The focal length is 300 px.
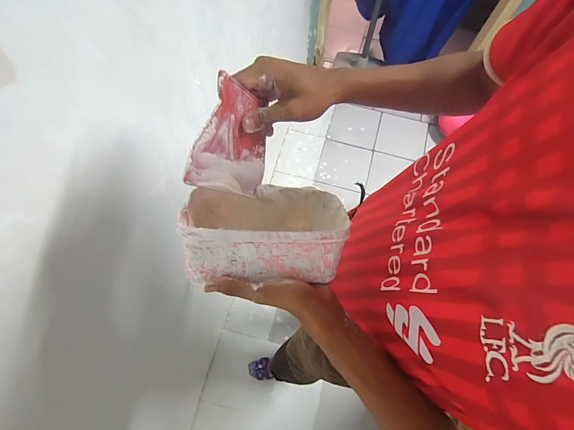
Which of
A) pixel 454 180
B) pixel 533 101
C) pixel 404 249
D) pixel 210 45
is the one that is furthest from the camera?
pixel 210 45

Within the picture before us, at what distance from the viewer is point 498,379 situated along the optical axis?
0.17m

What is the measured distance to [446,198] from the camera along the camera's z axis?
266 mm

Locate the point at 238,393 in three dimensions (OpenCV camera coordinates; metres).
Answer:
(-0.218, 0.800, 1.328)

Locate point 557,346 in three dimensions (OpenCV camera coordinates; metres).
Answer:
(0.132, 0.064, 0.140)

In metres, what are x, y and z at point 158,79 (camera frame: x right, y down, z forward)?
(-0.676, -0.710, 1.619)

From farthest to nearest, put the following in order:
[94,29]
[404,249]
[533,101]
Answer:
[94,29] > [404,249] > [533,101]

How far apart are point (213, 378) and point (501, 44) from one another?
146.4 cm

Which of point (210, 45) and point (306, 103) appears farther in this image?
point (210, 45)

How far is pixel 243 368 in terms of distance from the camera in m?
1.36

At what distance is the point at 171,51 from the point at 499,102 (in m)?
1.72

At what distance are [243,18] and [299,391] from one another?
1841 mm

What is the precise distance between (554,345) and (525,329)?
1.6 centimetres

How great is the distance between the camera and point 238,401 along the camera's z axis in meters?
1.32

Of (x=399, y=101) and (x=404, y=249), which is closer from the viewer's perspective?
(x=404, y=249)

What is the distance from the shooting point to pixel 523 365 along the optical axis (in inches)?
6.03

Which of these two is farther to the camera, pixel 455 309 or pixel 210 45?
pixel 210 45

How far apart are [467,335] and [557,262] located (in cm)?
7.1

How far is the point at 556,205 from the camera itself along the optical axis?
6.42 inches

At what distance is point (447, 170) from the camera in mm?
288

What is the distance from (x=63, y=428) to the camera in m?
1.03

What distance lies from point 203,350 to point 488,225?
4.621 feet

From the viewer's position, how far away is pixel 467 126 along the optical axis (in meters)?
0.28
